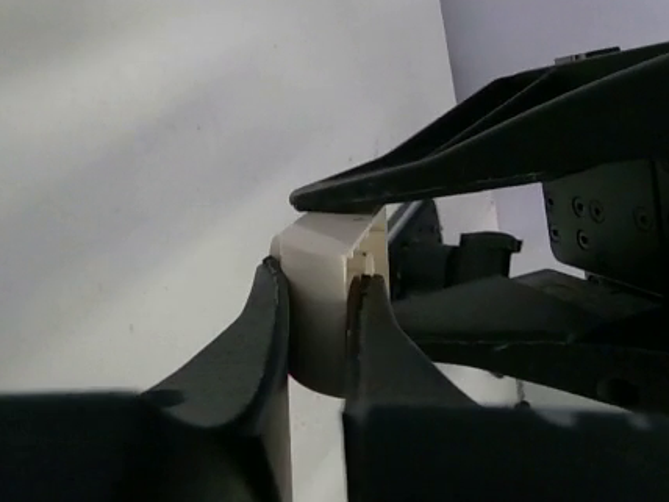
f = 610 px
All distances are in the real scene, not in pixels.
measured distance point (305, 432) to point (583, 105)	486 mm
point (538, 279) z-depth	176 mm
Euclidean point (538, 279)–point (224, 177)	301 mm
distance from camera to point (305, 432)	558 mm
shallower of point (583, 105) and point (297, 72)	point (583, 105)
